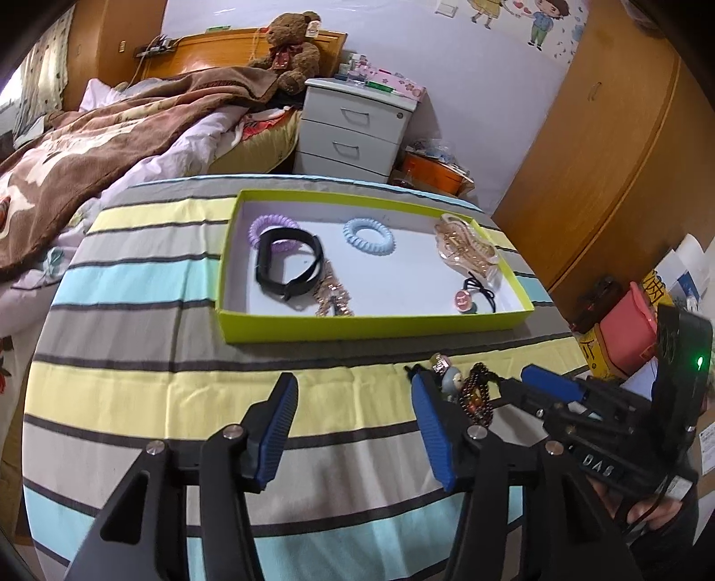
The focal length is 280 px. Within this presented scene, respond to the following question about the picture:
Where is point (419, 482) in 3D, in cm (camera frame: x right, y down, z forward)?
(4.2, 11.1, 14.5)

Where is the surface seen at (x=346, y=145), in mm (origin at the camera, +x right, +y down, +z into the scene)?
(-27, -606, 905)

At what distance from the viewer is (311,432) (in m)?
0.15

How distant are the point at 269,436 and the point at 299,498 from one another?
3.18 inches

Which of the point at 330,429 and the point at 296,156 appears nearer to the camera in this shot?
the point at 330,429

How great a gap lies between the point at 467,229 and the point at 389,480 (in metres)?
0.28

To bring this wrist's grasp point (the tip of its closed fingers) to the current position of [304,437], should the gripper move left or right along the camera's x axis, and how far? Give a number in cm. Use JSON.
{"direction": "left", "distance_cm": 2.9}

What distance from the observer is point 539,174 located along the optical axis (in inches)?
35.26

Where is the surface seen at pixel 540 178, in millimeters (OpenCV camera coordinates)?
(796, -546, 872)

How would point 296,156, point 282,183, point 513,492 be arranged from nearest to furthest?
point 513,492 → point 282,183 → point 296,156

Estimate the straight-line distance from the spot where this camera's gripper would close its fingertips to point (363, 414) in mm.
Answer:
51

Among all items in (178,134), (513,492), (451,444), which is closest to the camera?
(451,444)

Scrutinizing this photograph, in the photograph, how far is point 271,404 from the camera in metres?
0.09

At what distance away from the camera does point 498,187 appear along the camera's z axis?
126.6cm

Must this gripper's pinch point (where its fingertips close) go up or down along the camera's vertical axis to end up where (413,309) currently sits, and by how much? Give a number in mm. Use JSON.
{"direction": "up", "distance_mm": 33}

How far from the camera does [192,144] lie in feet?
1.53

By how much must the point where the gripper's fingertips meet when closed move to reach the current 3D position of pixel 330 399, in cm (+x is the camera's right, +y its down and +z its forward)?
(-1.4, 2.4, 3.8)

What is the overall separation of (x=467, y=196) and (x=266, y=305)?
149.3 cm

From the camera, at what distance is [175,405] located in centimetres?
13.5

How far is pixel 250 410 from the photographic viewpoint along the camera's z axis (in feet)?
0.29

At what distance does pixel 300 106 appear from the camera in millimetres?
859

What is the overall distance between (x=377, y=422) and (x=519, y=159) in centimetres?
154.2

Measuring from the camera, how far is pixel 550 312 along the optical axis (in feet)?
0.98

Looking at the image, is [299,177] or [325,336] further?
[299,177]

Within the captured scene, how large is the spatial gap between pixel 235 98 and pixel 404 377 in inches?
35.61

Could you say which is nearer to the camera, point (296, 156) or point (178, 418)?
point (178, 418)

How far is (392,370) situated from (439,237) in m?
0.18
